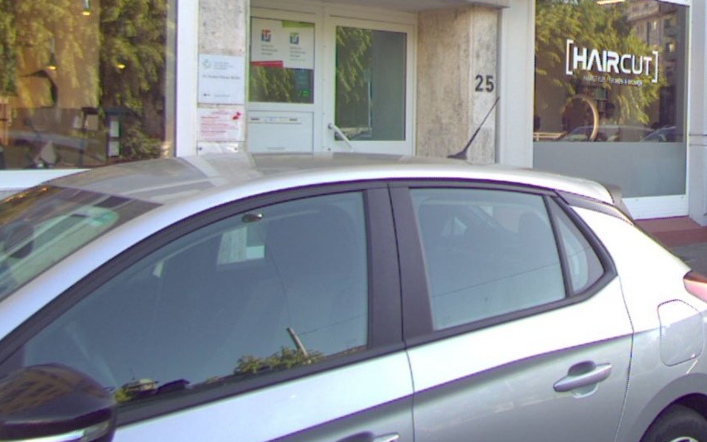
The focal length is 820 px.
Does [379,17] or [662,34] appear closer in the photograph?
[379,17]

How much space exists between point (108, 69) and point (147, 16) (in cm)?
119

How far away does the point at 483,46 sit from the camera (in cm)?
755

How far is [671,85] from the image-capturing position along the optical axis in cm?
952

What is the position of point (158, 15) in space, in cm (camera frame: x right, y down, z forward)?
(-159, -166, 718)

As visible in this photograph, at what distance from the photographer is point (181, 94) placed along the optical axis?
6.29 m

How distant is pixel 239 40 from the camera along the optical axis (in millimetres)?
7327

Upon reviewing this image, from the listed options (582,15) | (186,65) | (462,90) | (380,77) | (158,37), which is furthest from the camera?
(582,15)

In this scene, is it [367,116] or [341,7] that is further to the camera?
[367,116]

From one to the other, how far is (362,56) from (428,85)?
1396 mm

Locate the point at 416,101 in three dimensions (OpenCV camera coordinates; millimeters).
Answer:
(632, -1156, 8282)

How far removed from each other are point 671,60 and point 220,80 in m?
5.81

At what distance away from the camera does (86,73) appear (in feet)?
30.3

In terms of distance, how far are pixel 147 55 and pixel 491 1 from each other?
3093 mm

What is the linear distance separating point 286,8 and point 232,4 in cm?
122

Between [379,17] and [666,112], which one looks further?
[666,112]

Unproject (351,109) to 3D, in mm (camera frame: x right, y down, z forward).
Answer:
(-20, -1230, 9477)

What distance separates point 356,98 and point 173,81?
130 inches

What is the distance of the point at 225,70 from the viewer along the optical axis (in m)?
6.44

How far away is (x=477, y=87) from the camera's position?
758 centimetres

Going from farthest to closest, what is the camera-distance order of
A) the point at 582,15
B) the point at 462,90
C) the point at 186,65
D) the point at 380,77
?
1. the point at 582,15
2. the point at 380,77
3. the point at 462,90
4. the point at 186,65

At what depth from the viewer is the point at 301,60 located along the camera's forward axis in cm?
766

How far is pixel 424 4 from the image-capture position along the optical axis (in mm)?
8013
